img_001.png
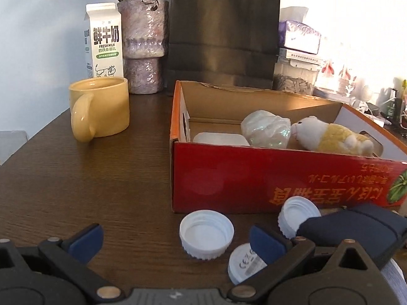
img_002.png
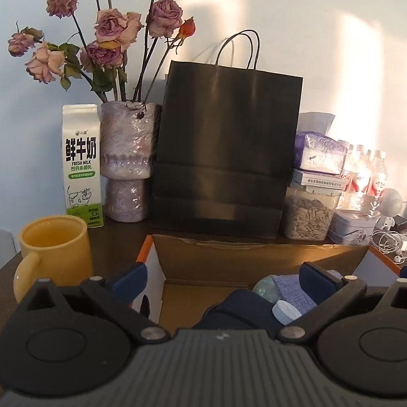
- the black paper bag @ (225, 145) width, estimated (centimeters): 25.4
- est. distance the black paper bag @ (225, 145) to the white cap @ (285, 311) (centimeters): 32.1
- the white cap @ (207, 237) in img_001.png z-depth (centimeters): 16.0
